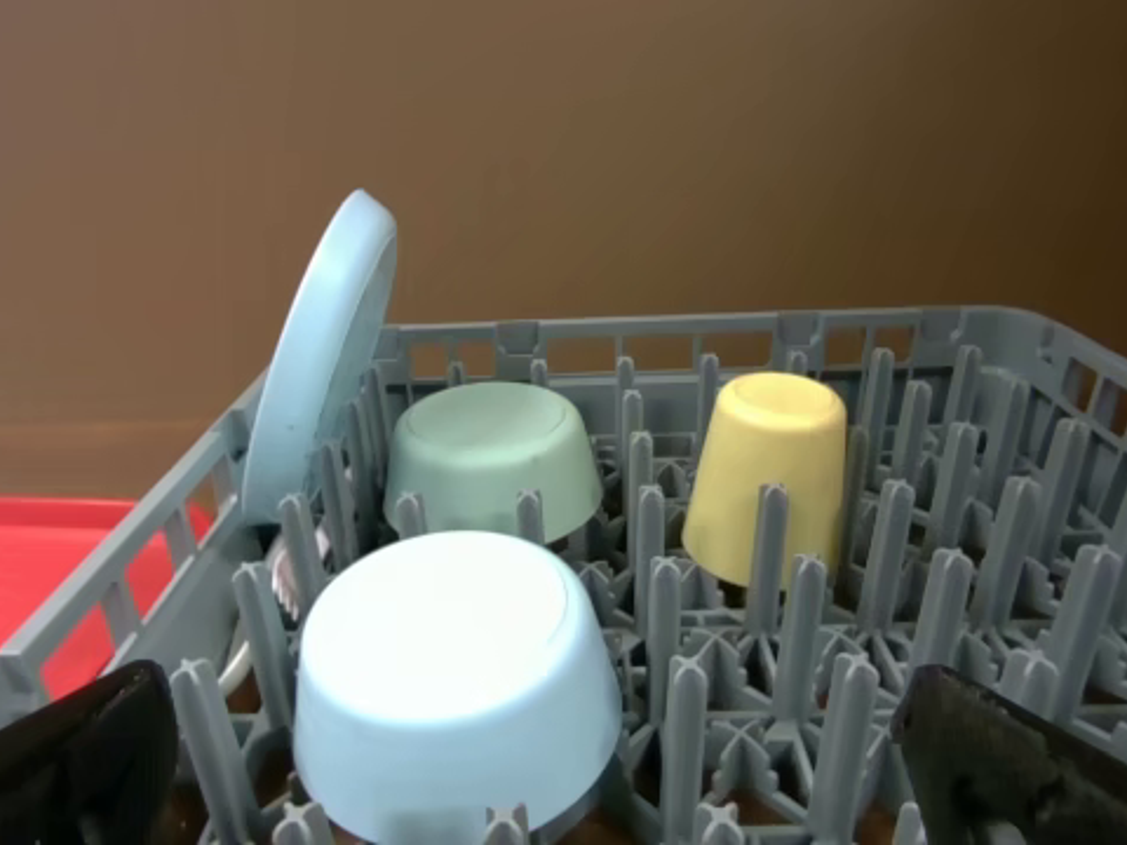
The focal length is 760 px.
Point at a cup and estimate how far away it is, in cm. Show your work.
Pixel: (773, 444)
Endpoints: (696, 476), (841, 483)
Size in pixels = √((841 − 696)² + (483 − 476)²) = 145 px
True size ≈ 6.5 cm
Depth = focal length × true size / size in pixels = 760 × 6.5 / 145 = 34.1 cm
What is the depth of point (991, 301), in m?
0.603
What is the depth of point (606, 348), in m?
0.554
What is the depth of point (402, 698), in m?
0.227
